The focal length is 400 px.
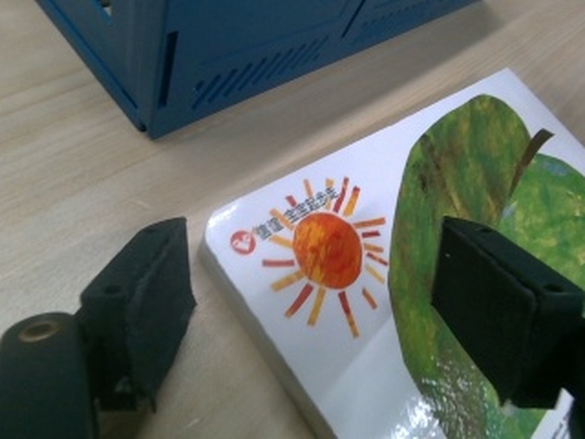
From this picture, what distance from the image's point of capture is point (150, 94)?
10.5cm

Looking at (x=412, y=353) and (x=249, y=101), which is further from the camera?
(x=249, y=101)

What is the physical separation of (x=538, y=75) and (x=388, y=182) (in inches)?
6.83

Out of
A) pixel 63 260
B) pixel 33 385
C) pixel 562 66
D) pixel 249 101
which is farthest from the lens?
pixel 562 66

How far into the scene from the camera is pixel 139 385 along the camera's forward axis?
0.208ft

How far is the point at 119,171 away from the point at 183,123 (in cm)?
2.6

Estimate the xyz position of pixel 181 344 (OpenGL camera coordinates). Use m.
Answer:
(-0.029, -0.032, -0.101)

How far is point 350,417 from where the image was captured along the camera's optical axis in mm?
103

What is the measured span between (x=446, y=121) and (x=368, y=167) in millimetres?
54

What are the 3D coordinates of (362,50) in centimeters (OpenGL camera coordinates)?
(3.3, 7.9, -18.7)

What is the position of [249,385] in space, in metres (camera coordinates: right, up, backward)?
(-0.011, -0.043, -0.103)

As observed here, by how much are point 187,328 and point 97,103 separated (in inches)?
2.97

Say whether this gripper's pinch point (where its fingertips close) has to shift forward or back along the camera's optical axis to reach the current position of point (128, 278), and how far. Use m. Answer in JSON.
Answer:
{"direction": "back", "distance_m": 0.049}

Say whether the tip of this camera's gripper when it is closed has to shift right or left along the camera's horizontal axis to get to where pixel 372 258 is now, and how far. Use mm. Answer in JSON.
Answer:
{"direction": "right", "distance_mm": 21}

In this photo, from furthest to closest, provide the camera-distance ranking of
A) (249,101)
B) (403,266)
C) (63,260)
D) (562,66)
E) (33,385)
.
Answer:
(562,66), (249,101), (403,266), (63,260), (33,385)

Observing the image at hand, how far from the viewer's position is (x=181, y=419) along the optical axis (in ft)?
0.306

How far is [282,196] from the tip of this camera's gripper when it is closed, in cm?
1.8

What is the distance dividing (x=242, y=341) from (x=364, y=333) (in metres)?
0.035

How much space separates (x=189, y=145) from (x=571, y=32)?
0.318 meters

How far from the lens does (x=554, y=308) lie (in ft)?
0.215

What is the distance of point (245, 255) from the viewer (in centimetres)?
11.0

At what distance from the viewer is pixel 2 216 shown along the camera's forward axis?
0.097 m

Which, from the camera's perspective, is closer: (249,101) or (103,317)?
(103,317)

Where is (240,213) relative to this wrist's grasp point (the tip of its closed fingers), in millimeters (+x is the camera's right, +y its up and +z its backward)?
(-20, 9, -1)

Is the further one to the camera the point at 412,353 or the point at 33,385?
the point at 412,353

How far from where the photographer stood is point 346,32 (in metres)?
0.158

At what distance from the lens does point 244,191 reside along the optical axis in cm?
12.8
